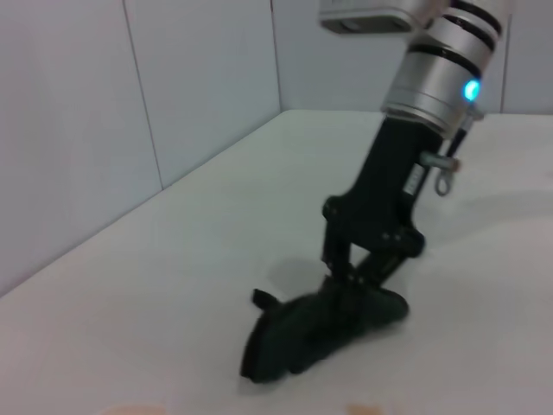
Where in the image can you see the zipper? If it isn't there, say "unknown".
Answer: unknown
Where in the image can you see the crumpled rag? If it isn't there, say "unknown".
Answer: x=302, y=335
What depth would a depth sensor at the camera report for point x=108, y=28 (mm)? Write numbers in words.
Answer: Five hundred ninety-two millimetres
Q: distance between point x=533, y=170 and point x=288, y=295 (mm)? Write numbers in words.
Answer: Three hundred ninety-six millimetres
